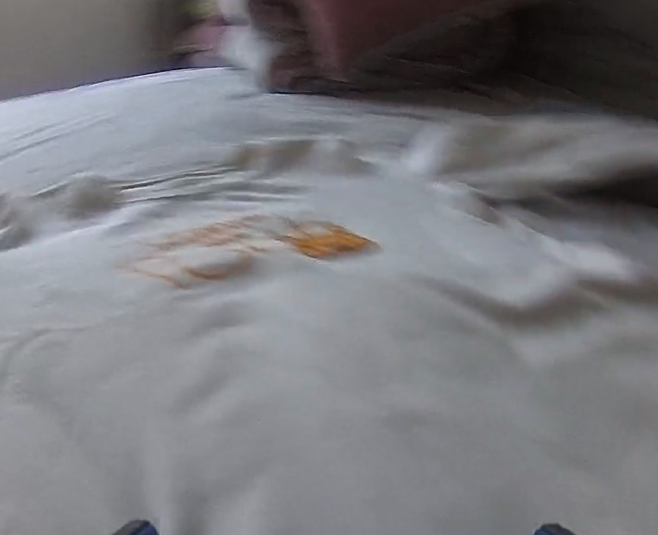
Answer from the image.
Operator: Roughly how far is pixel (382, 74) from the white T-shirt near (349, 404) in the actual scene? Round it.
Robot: 34 in
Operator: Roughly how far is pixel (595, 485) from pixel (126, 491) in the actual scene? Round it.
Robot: 5 in
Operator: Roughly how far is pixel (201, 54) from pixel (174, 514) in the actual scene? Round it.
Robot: 80 in
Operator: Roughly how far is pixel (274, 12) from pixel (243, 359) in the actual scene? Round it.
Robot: 35 in
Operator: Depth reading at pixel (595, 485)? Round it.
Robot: 6 in
